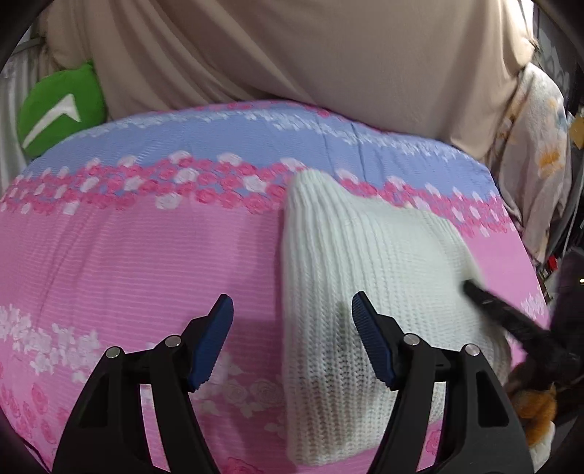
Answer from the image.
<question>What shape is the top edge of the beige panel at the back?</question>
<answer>Its top edge curves down toward the right side.</answer>
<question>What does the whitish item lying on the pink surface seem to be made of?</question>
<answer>Soft fabric</answer>
<question>Measure the straight-line distance from the white ribbed knit garment located at 383,255 to the spot located at 292,47. Measure in millimetres. Roughly is fine.</question>
<answer>Approximately 447 millimetres.</answer>
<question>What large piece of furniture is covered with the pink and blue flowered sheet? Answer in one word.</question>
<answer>Bed</answer>
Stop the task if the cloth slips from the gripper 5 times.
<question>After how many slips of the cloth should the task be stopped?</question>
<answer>The task should be stopped after 5 slips.</answer>
